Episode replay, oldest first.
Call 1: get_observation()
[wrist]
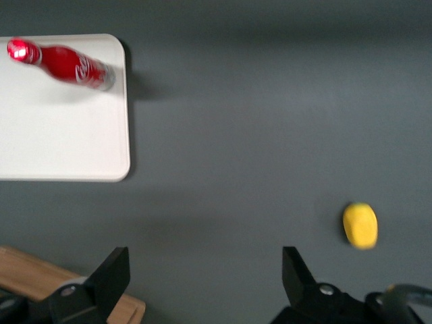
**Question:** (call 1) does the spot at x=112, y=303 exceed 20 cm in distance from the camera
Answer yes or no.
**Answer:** no

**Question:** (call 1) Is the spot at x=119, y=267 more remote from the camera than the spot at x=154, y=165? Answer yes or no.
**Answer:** no

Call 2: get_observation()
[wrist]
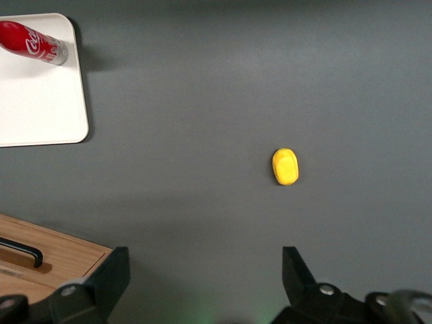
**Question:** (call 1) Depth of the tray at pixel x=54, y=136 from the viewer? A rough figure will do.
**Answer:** 51 cm

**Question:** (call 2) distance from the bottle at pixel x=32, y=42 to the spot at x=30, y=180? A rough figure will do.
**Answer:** 32 cm

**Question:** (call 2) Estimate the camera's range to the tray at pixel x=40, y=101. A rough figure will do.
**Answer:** 57 cm

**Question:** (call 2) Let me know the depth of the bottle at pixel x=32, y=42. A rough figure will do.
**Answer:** 45 cm

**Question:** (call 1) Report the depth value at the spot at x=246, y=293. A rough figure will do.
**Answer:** 53 cm

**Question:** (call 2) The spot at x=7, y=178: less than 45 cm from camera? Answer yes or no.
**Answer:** no

